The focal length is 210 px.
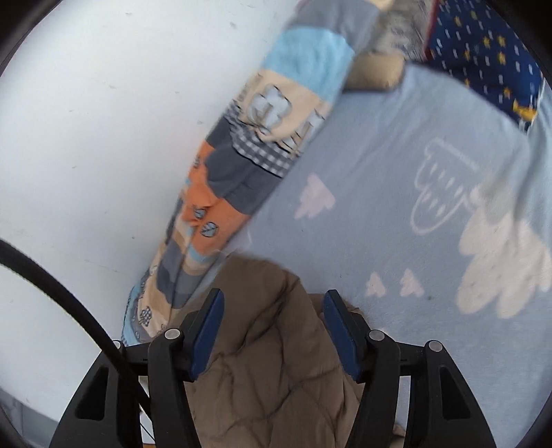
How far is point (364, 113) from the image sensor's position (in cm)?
29.4

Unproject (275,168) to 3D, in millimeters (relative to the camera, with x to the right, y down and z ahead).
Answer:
(5, -142, 426)

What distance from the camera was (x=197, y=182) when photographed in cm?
45.9

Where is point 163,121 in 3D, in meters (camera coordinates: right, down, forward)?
(-0.443, -0.464, 0.679)

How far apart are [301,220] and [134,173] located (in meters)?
0.843

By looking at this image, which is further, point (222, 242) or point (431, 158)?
point (222, 242)

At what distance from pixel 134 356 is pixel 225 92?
87.9cm

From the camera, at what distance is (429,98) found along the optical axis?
192 millimetres

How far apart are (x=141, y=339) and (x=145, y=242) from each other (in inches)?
21.58

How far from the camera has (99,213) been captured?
2.736 ft

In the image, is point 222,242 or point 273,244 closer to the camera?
point 273,244

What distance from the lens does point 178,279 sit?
59.5 centimetres

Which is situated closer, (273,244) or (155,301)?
(273,244)

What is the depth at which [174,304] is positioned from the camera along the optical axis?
25.90 inches

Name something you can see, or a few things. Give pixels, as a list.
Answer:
- dark blue star-print cushion [483,52]

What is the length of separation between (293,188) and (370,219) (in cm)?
18.3

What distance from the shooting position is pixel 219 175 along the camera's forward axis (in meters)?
0.438

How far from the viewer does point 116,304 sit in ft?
3.179
